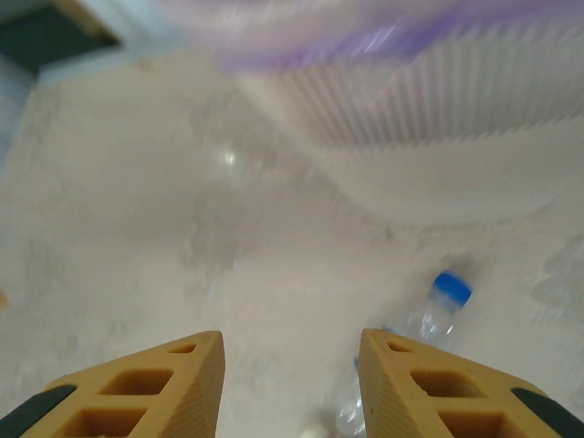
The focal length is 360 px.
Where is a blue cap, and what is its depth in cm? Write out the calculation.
Location: (449, 283)
Opposite edges: (447, 296), (460, 277)
Size in the image = √((460 - 447)² + (296 - 277)²) = 23 px
True size ≈ 2.0 cm
Distance from the camera = focal length × true size / size in the image = 360 × 2.0 / 23 = 31.3 cm
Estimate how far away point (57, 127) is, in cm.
67.5
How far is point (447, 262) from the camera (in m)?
0.343
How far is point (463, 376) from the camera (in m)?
0.069
